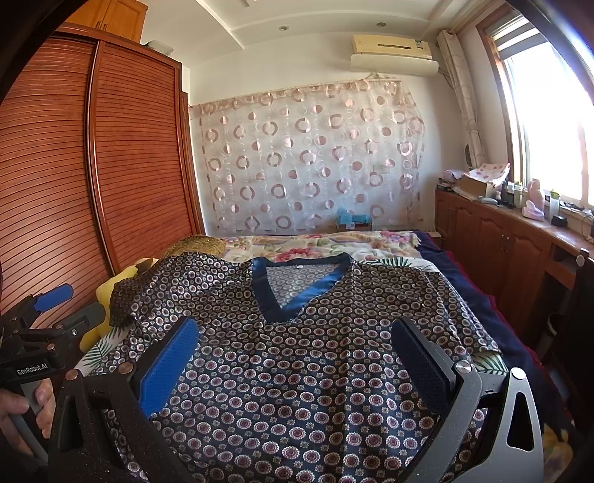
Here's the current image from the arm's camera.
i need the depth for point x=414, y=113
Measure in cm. 160.2
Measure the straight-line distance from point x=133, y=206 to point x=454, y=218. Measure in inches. 84.7
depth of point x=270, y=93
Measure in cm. 178.2
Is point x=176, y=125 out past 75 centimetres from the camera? yes
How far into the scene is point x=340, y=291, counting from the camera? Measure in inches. 14.9
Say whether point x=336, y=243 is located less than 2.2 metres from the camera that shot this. yes
